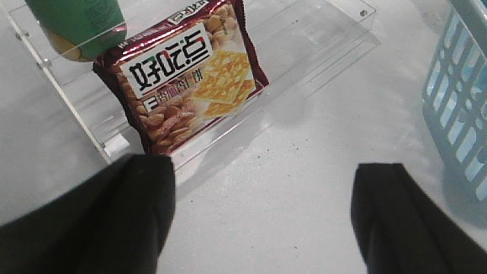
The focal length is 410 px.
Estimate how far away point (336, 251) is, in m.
0.366
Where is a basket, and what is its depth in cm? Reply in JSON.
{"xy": [481, 87], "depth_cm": 33.1}
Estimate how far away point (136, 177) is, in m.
0.101
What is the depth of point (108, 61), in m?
0.331
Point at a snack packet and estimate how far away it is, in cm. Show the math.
Position in the image: (186, 72)
Edge pixels: (125, 111), (247, 35)
Size in pixels = √((247 − 125)² + (111 − 35)²) = 144 px
Actual size ≈ 13.4 cm
Distance from the camera = focal length × actual size ÷ size in pixels = 410 × 13.4 ÷ 144 = 38.2 cm
